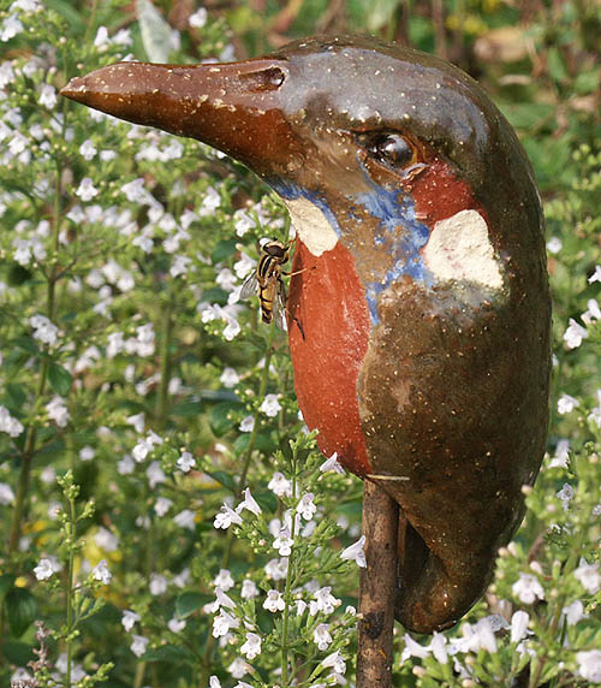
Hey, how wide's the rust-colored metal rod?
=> 0.7 cm.
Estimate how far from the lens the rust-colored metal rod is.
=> 28.8 cm.
